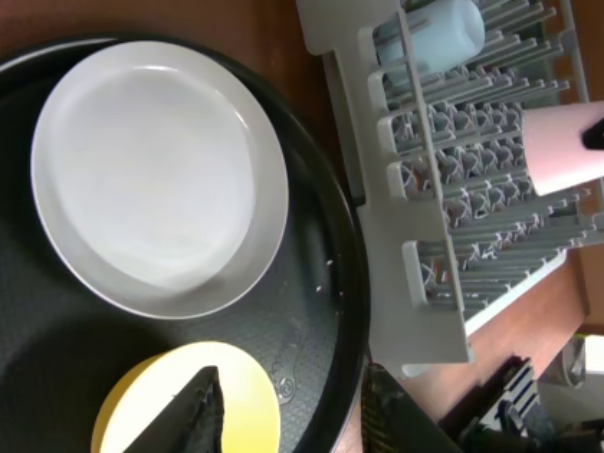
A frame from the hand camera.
Let me know the depth of point 317,266. In m, please.
0.421

How far is point 170,183 from me, looking through this camera? In m, please.
0.330

Work out which of point 19,242 and point 174,432 is closer to the camera.
point 174,432

Distance from camera to point 108,61: does it exceed 0.1 m? Return a boolean.
true

Would you say point 521,194 lies more than 1 m from where the camera is? Return a boolean.
false

Estimate how far from the lens point 296,269 is. In m, please.
0.404

Estimate the real-world distance between point 174,432 and point 296,269. In m, please.
0.339

